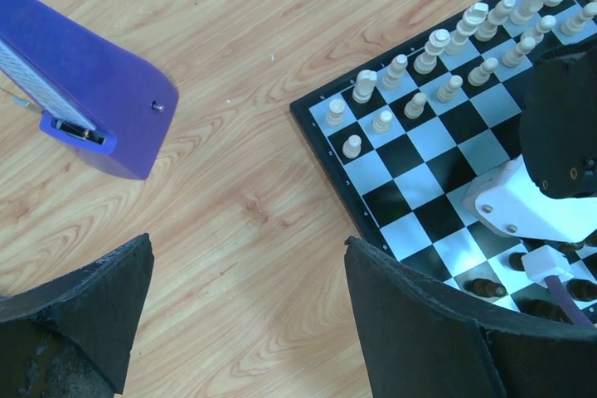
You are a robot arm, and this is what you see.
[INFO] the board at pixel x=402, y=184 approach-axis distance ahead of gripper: 13 centimetres
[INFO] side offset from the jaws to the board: 13 centimetres to the right
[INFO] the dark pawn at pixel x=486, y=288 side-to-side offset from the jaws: 19 centimetres to the right
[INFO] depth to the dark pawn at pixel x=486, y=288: 29 centimetres
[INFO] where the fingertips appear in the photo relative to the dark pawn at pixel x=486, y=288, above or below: above
